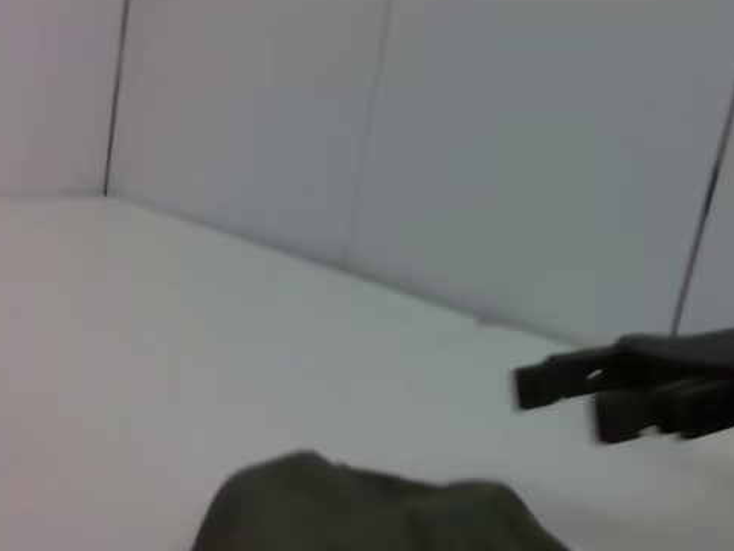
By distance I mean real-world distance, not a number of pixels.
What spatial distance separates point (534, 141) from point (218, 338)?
36.7 cm

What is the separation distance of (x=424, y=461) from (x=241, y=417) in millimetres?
120

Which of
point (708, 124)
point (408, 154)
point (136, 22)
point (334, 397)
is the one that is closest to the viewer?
point (334, 397)

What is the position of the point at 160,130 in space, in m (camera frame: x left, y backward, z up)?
(0.253, -1.151, 0.179)

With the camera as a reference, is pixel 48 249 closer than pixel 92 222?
Yes

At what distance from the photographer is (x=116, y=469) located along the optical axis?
50.3cm

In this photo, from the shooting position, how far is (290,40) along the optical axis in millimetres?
1039

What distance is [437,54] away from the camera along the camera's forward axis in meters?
0.944

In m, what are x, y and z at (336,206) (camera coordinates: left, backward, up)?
(0.034, -1.032, 0.077)

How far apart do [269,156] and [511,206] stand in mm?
308

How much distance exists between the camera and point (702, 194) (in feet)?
2.673

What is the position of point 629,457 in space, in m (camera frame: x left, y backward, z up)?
(-0.180, -0.639, -0.125)

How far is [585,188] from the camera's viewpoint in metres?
0.872

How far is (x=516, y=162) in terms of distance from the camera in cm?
90.8

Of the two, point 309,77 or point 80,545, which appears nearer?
point 80,545

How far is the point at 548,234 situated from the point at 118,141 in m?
0.585

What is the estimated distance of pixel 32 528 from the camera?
0.435 metres

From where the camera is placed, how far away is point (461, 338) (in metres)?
0.858

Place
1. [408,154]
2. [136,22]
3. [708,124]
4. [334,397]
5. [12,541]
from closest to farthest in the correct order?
1. [12,541]
2. [334,397]
3. [708,124]
4. [408,154]
5. [136,22]

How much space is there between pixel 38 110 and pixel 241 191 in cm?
25.0

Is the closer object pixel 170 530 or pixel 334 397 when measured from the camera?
pixel 170 530

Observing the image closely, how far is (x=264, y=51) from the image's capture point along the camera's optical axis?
3.472 ft

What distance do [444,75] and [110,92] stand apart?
45.9cm
